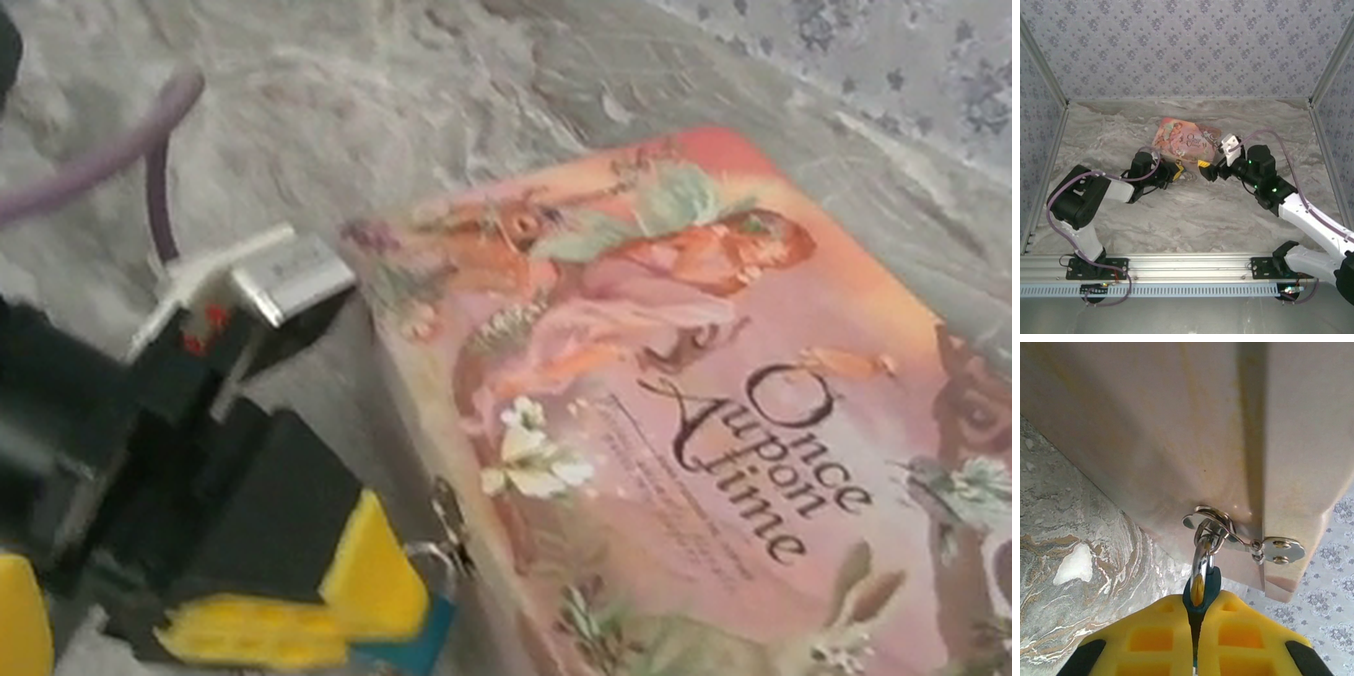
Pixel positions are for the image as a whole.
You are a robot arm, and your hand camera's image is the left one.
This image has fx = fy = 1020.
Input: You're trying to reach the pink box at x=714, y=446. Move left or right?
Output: Right.
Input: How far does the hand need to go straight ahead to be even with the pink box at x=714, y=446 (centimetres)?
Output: About 17.3 cm.
